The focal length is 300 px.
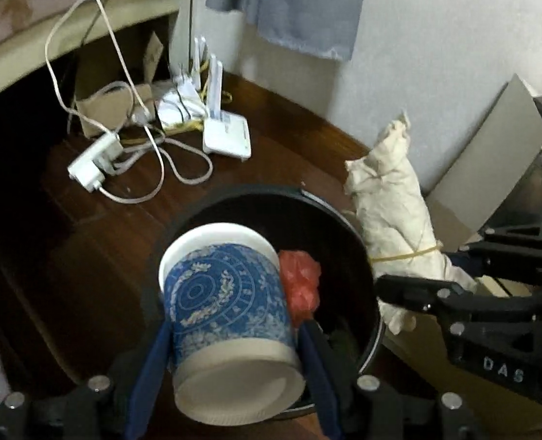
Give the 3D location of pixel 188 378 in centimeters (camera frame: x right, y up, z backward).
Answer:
(-2.8, -5.5, -9.1)

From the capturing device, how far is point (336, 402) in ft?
0.228

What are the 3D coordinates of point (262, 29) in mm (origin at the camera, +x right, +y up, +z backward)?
(-3, 333, -443)

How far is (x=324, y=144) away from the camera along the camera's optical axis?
2.460 ft

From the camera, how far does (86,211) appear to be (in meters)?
0.537

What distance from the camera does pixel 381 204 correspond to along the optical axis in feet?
0.499

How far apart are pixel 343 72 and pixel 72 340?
0.764 metres

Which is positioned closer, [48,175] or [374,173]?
[374,173]

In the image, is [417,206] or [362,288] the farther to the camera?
[362,288]

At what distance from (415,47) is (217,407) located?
63.9 cm

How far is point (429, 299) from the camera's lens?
0.133 metres

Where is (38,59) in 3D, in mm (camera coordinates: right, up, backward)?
(-444, 347, -397)

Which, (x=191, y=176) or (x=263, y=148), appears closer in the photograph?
(x=191, y=176)

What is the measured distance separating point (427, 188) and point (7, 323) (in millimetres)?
898

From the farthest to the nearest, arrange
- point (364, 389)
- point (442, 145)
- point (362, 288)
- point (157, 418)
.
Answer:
1. point (442, 145)
2. point (157, 418)
3. point (362, 288)
4. point (364, 389)

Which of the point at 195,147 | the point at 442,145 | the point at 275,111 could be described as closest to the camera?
the point at 442,145

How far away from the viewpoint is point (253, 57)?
28.04 inches

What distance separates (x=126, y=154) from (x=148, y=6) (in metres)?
0.391

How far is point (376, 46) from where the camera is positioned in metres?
0.516

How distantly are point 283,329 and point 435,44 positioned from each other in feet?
1.959

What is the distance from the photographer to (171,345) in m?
0.109

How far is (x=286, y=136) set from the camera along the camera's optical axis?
76.5 cm

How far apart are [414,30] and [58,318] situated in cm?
85.0
